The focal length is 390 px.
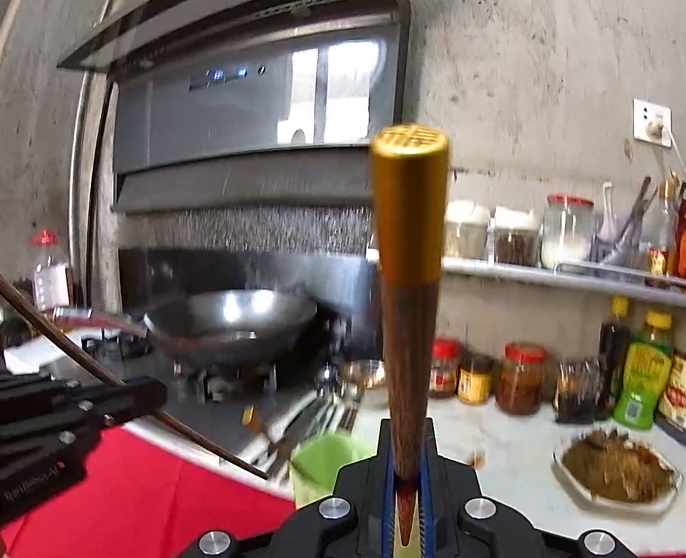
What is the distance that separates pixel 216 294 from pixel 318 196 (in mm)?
332

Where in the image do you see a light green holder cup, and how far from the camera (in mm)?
(325, 464), 364 mm

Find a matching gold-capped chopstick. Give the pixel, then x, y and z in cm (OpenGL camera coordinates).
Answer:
(407, 309), at (0.8, -0.4, -4.8)

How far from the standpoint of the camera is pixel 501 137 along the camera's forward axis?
0.678 m

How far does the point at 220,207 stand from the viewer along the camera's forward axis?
948 mm

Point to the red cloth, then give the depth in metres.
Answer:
(137, 511), 0.385 metres

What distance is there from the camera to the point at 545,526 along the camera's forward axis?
0.360 meters

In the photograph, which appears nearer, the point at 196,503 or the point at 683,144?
the point at 196,503

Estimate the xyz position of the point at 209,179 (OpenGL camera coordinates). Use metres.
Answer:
(-0.344, 0.258, -0.923)

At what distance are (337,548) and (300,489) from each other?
0.289 metres

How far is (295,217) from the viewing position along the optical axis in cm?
88.0

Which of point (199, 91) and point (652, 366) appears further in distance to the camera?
point (199, 91)

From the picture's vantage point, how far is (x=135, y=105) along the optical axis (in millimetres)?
973

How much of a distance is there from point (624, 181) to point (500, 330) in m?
0.406

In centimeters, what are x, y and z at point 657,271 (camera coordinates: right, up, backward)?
(53.6, 3.5, -50.7)

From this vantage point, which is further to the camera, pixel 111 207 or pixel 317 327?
pixel 111 207

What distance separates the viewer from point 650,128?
54.0 cm

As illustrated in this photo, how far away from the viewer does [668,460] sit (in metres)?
0.443

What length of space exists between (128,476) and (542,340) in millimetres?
784

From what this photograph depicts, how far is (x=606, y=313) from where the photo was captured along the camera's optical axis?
63.4cm
